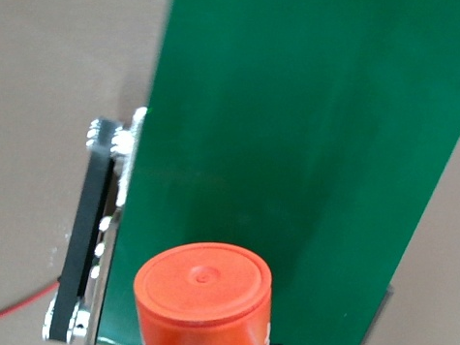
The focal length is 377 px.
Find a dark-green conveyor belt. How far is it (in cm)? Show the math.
Location: (328, 132)
Edges: (143, 127), (432, 190)
Size in pixels = sqrt((432 - 143)^2 + (190 - 127)^2) = 296 px
True size: about 14.6 cm
Depth = focal length * true size / size in pixels = 377 * 14.6 / 296 = 18.6 cm
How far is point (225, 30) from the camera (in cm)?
15.7
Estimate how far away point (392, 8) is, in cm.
15.9
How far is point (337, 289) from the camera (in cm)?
20.7
